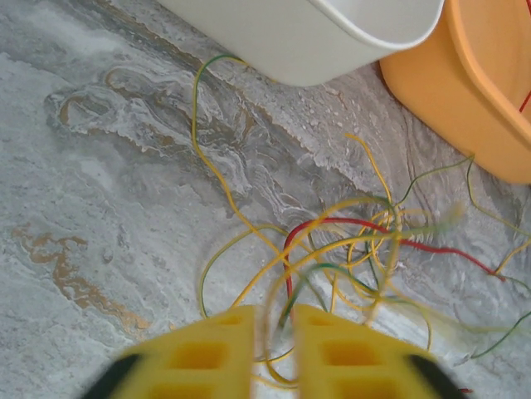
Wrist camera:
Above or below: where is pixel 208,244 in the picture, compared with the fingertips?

Above.

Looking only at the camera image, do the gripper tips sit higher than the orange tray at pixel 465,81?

Nope.

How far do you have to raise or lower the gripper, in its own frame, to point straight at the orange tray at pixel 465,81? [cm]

5.3 up

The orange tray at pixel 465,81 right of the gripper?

Yep.

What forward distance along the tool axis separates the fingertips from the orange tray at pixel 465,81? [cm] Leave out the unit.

13.7

